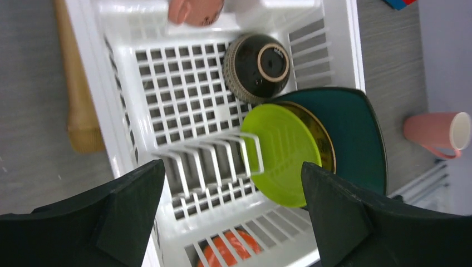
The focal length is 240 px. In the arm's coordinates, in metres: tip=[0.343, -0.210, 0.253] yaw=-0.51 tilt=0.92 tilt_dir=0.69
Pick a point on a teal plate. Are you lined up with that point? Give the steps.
Teal plate: pixel (339, 105)
Spot straight below the gripper: (168, 141)
Offset right in the image ≈ 0.172 m
Offset up in the image ≈ 0.047 m
Image right, in the arm's axes = (cos(yaw), sin(yaw)) = (cos(-0.51), sin(-0.51)) = (0.873, -0.488)
Image up, in the arm's axes = (-sin(yaw), cos(yaw)) = (0.488, 0.873)
Move = offset right * image right + offset up * image up = 0.172 * (0.873, -0.488) + 0.047 * (0.488, 0.873) = (0.173, -0.043) m
Goal = tip + move = (0.343, -0.210) + (0.173, -0.043) = (0.516, -0.253) m
Distance to move = sqrt(0.173^2 + (-0.043)^2) = 0.178 m
Lined up (within 0.02 m)? 0.178 >= 0.02, so no
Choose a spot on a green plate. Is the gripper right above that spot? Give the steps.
Green plate: pixel (289, 148)
Spot straight below the gripper: (168, 141)
Offset right in the image ≈ 0.140 m
Offset up in the image ≈ -0.008 m
Image right, in the arm's axes = (cos(yaw), sin(yaw)) = (cos(-0.51), sin(-0.51)) = (0.873, -0.488)
Image up, in the arm's axes = (-sin(yaw), cos(yaw)) = (0.488, 0.873)
Move = offset right * image right + offset up * image up = 0.140 * (0.873, -0.488) + (-0.008) * (0.488, 0.873) = (0.118, -0.075) m
Goal = tip + move = (0.343, -0.210) + (0.118, -0.075) = (0.461, -0.285) m
Distance to move = sqrt(0.118^2 + (-0.075)^2) = 0.140 m
Lined up (within 0.02 m)? 0.140 >= 0.02, so no
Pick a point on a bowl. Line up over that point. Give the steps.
Bowl: pixel (256, 61)
Spot straight below the gripper: (168, 141)
Offset right in the image ≈ 0.110 m
Offset up in the image ≈ 0.112 m
Image right, in the arm's axes = (cos(yaw), sin(yaw)) = (cos(-0.51), sin(-0.51)) = (0.873, -0.488)
Image up, in the arm's axes = (-sin(yaw), cos(yaw)) = (0.488, 0.873)
Move = offset right * image right + offset up * image up = 0.110 * (0.873, -0.488) + 0.112 * (0.488, 0.873) = (0.151, 0.044) m
Goal = tip + move = (0.343, -0.210) + (0.151, 0.044) = (0.494, -0.166) m
Distance to move = sqrt(0.151^2 + 0.044^2) = 0.157 m
Already lined up (within 0.02 m)? 0.157 >= 0.02, so no
